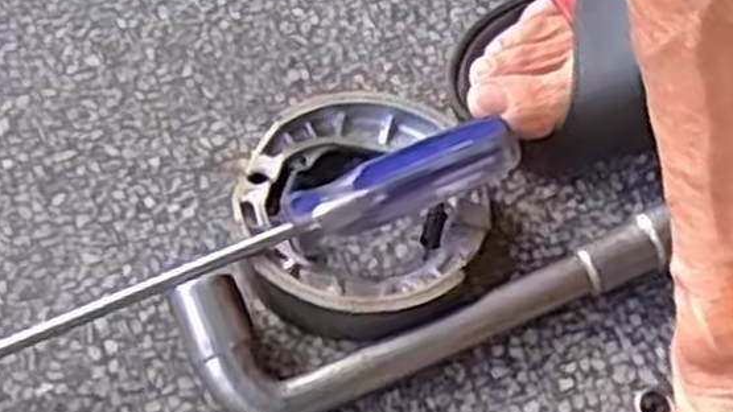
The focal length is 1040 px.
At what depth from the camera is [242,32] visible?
491mm

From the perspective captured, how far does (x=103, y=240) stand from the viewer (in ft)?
1.385

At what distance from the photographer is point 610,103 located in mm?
437

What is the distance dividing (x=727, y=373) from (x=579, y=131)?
0.167 m

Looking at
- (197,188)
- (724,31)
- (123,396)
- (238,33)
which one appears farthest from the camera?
(238,33)

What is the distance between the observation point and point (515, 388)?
39.5 centimetres

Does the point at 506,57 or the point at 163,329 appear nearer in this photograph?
the point at 163,329

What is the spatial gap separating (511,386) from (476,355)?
0.058 feet

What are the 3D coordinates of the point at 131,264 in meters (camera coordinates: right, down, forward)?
(-0.095, 0.024, 0.416)

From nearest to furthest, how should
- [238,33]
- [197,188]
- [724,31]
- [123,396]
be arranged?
[724,31] → [123,396] → [197,188] → [238,33]

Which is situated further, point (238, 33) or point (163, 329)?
point (238, 33)

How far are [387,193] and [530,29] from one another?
111mm

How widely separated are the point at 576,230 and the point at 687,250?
13.4cm

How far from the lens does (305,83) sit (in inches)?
18.69

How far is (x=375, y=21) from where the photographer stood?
1.639ft

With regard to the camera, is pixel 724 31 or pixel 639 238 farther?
pixel 639 238

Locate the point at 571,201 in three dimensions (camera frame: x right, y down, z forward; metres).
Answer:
(0.087, -0.002, 0.446)

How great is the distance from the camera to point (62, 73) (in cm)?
47.2

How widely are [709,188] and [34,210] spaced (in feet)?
0.884

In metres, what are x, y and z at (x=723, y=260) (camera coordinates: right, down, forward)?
(0.100, 0.015, 0.295)

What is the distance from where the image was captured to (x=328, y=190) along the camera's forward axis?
394 mm

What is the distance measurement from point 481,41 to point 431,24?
0.042 meters

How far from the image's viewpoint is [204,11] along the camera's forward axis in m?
0.498
